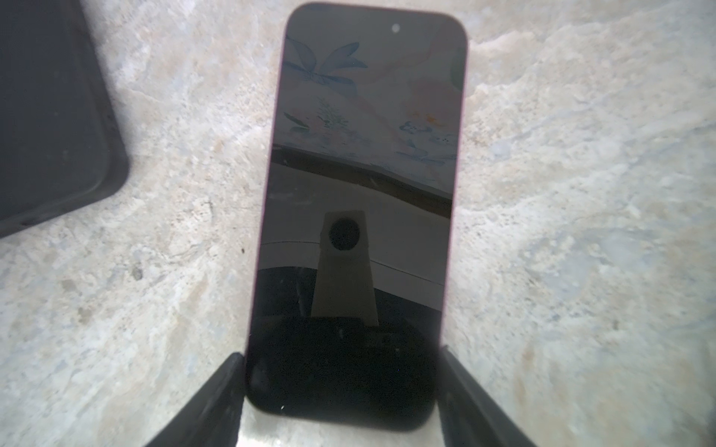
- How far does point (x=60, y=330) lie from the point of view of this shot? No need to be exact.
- Close to 10 cm.
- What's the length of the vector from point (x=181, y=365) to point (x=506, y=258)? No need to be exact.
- My estimate is 14 cm.
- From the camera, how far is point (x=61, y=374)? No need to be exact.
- Close to 10 cm.
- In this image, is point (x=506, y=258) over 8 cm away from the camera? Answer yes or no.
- Yes.
